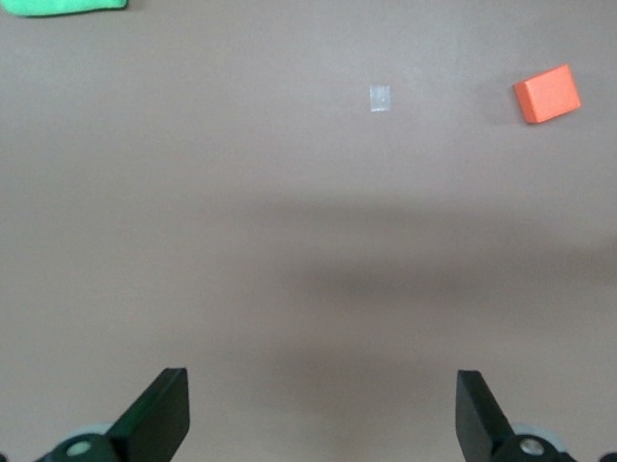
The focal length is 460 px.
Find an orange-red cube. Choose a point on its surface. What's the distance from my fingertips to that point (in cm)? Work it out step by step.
Where the fingertips would meet: at (324, 380), depth: about 16.4 cm
Orange-red cube: at (549, 94), depth: about 50.2 cm
Ahead = object depth - fingertip depth = 50.2 - 16.4 = 33.8 cm
Right of the fingertips: about 22.8 cm
Down from the fingertips: about -18.8 cm
Distance = sqrt(ahead^2 + right^2 + down^2) = sqrt(33.8^2 + 22.8^2 + (-18.8)^2) = 44.9 cm
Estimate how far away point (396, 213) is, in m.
0.587
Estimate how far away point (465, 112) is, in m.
0.558
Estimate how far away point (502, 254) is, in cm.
58.6
